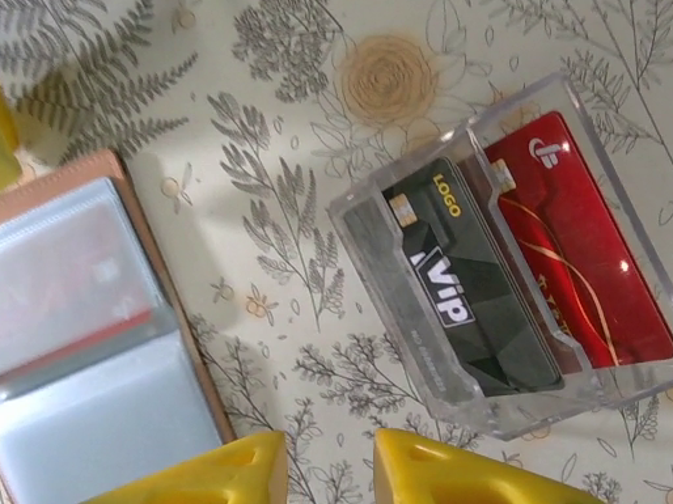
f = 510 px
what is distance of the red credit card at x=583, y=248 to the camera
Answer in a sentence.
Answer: In this image, the depth of the red credit card at x=583, y=248 is roughly 166 millimeters.
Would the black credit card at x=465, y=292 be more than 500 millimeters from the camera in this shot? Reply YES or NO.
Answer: NO
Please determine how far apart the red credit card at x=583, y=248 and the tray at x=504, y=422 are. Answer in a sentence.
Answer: The distance separating the red credit card at x=583, y=248 and the tray at x=504, y=422 is roughly 69 millimeters.
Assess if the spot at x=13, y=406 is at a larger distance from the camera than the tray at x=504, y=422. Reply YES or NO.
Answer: YES
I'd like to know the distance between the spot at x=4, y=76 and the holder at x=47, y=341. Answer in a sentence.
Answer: As the crow flies, the spot at x=4, y=76 to the holder at x=47, y=341 is 120 millimeters.
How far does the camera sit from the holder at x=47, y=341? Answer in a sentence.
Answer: The holder at x=47, y=341 has a depth from the camera of 213 millimeters.
